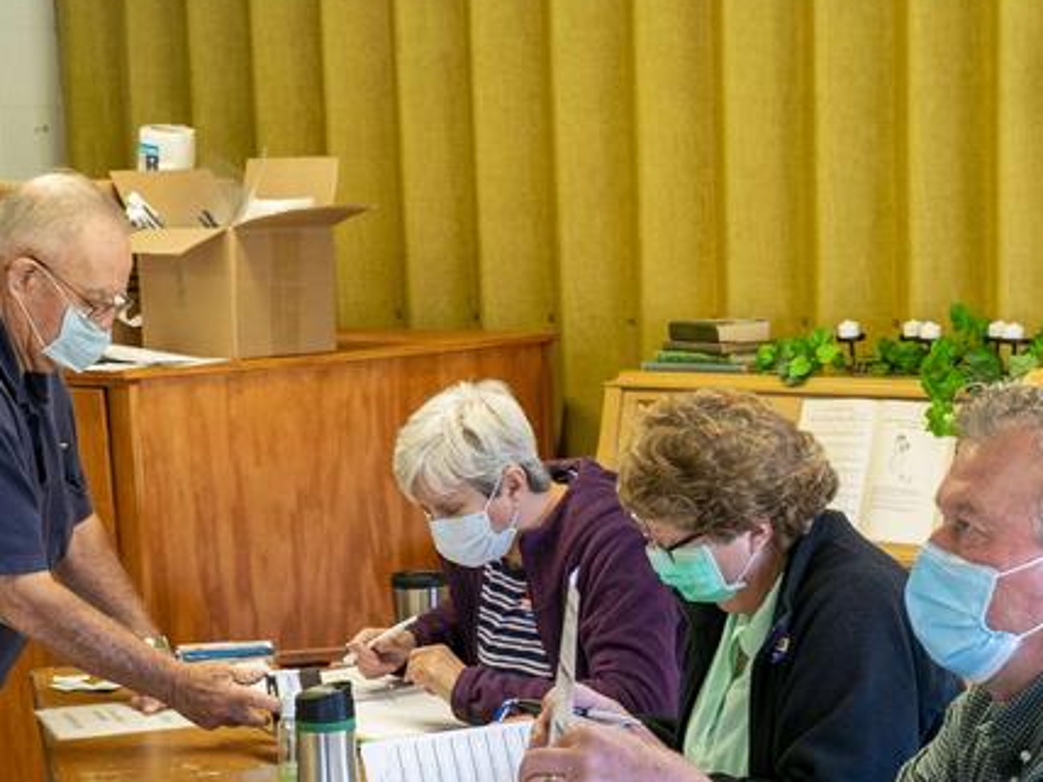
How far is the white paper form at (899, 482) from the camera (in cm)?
453.9
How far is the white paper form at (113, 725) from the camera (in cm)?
386.9
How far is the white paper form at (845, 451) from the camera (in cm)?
467.6
